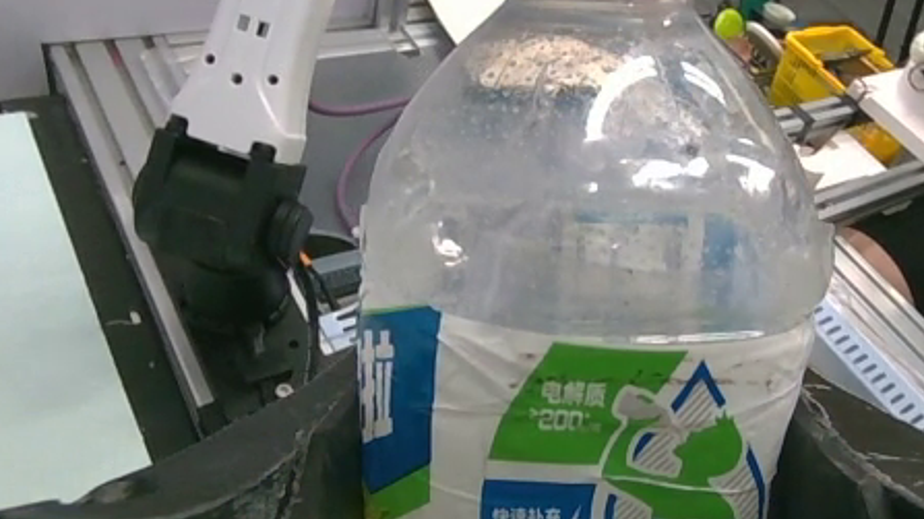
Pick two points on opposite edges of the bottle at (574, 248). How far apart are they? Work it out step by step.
True size: about 6.1 cm
Edge pixels: (364, 248), (829, 248)
Apparent size = 829 - 364 = 465 px
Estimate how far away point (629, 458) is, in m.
0.093
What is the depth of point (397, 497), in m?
0.098
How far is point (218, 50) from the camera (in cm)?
42.7
